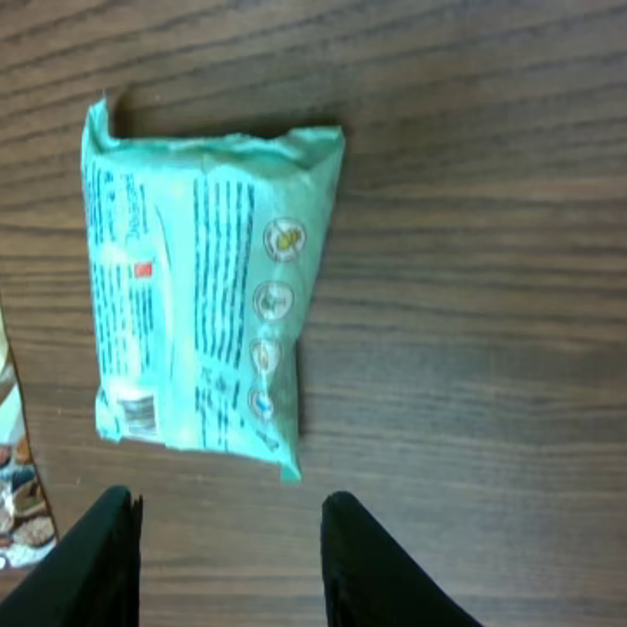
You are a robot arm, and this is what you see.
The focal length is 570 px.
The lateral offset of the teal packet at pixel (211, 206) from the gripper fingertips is 9 millimetres to the left.
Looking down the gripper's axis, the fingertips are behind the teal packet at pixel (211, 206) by 80 millimetres.
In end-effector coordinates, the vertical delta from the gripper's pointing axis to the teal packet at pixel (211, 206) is 33 millimetres up.
